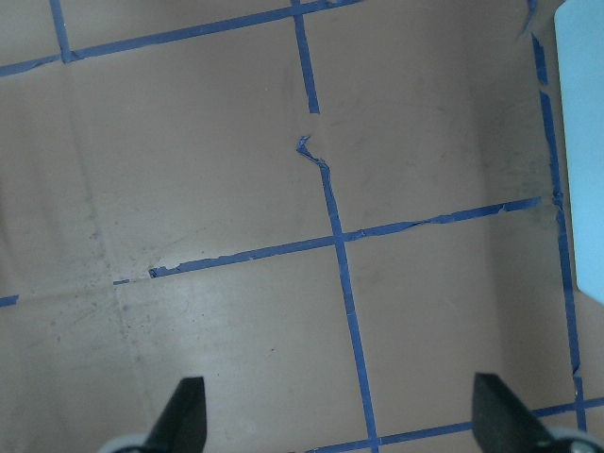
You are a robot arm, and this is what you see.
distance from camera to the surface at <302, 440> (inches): 19.8
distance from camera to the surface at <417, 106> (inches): 17.9
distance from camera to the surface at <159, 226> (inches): 18.5
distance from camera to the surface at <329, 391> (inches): 19.5
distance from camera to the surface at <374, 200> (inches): 18.4
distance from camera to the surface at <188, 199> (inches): 18.4
